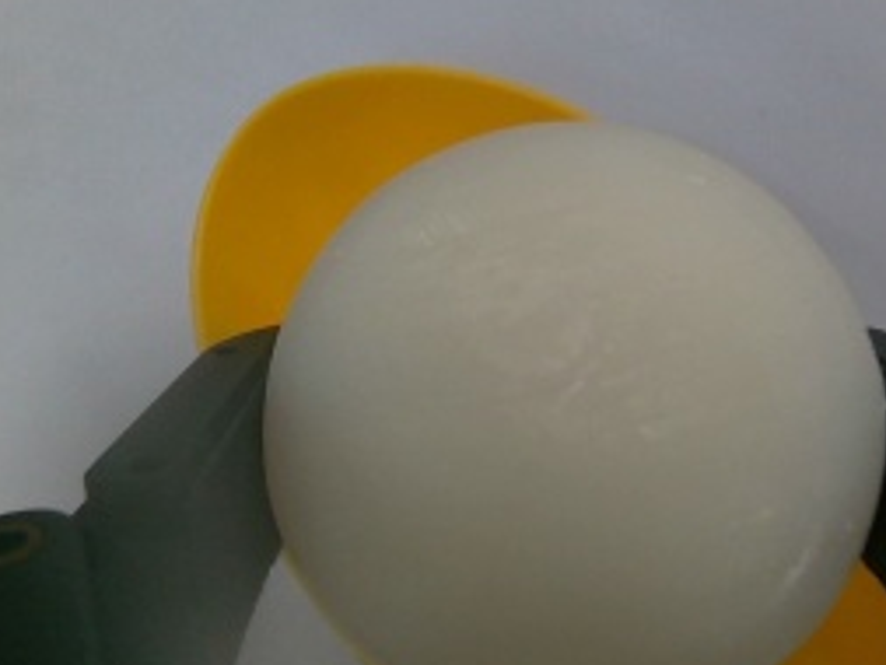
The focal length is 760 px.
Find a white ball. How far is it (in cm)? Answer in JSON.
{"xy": [576, 421], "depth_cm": 6.8}
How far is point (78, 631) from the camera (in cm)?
5.5
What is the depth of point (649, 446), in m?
0.068
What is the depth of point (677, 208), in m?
0.075
